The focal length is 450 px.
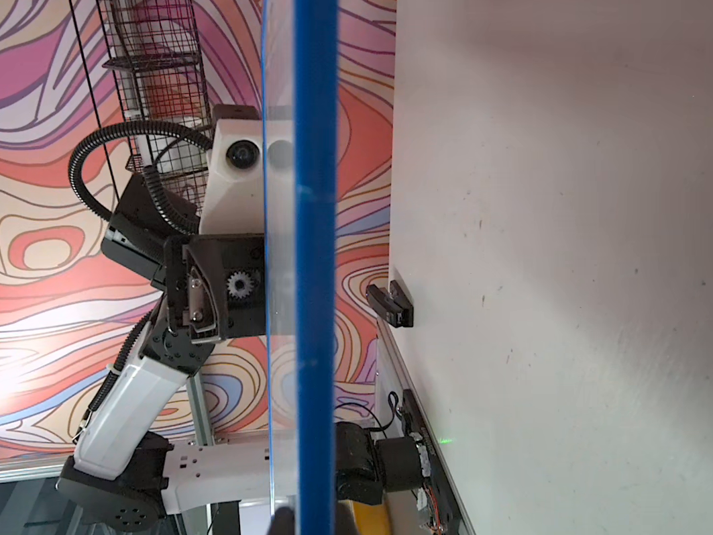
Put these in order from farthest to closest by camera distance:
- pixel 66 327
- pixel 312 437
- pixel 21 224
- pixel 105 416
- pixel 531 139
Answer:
pixel 66 327
pixel 21 224
pixel 105 416
pixel 531 139
pixel 312 437

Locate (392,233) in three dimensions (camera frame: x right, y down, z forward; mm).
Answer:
(53, -50, 727)

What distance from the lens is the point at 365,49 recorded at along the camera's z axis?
2.207 feet

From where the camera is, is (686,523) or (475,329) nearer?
(686,523)

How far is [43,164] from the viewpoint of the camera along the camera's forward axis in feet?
2.110

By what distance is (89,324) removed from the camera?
755 millimetres

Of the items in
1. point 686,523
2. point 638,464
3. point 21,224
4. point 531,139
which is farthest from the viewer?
point 21,224

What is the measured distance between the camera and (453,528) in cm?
53.0

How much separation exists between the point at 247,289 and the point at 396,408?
444mm

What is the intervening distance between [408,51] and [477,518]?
50.8cm

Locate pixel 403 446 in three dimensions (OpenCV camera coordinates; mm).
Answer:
(60, 225, 614)

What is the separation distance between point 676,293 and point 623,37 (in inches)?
4.78

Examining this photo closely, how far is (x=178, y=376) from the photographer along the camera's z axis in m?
0.423

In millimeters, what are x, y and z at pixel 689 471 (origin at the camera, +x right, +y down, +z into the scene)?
(153, 88, 223)

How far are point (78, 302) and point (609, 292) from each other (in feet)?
2.552

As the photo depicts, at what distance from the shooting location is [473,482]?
47.4 centimetres

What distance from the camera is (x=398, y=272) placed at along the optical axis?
28.10 inches

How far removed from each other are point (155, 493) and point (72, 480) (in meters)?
0.094

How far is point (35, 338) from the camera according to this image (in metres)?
0.747

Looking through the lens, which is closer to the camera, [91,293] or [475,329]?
[475,329]

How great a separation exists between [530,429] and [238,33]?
0.593 meters

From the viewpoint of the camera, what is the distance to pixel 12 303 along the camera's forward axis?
714 millimetres

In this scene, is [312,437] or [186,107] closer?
[312,437]
